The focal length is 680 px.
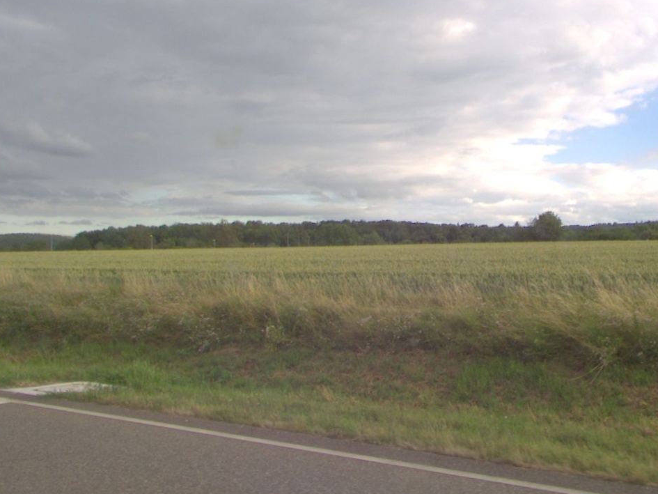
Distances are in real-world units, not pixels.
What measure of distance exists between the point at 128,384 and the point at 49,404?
6.61 ft

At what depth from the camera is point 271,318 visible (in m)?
13.0

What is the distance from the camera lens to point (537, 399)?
29.2ft

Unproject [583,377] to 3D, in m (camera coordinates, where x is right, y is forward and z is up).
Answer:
(3.49, 9.03, -1.72)

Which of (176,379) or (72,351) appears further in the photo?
(72,351)

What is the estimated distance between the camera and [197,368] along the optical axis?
12.8 metres

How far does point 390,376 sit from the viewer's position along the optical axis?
34.5 feet

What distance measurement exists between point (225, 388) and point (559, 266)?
38.6ft

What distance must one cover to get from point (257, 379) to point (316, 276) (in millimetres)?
9493

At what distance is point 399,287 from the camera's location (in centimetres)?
1759

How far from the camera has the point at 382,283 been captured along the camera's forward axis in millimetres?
18414

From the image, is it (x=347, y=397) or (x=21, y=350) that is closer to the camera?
(x=347, y=397)

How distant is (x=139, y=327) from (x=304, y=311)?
4387 mm

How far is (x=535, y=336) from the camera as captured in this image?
9767 millimetres

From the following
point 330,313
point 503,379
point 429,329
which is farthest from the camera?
point 330,313

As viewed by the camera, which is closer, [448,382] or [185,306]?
[448,382]

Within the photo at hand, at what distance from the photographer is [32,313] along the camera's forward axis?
17.1 metres

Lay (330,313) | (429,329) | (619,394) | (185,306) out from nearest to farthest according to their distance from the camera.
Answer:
1. (619,394)
2. (429,329)
3. (330,313)
4. (185,306)

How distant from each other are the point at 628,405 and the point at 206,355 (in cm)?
781

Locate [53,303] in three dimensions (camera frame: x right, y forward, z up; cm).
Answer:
(-667, 1732, -135)

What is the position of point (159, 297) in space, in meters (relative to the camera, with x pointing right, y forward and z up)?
(-3.73, 15.53, -1.10)

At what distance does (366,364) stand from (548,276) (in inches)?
283

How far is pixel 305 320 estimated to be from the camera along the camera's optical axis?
1258 centimetres
